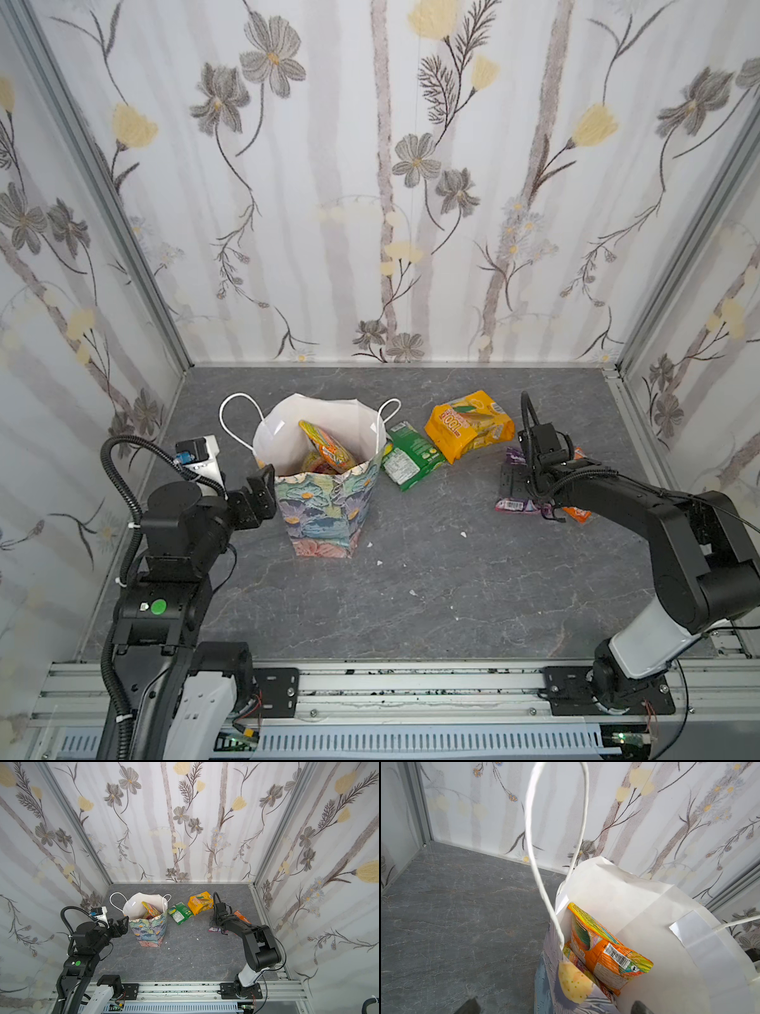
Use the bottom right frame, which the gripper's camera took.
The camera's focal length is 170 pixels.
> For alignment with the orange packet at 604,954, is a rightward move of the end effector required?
Yes.
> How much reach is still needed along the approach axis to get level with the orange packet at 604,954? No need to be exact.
Around 13 cm.
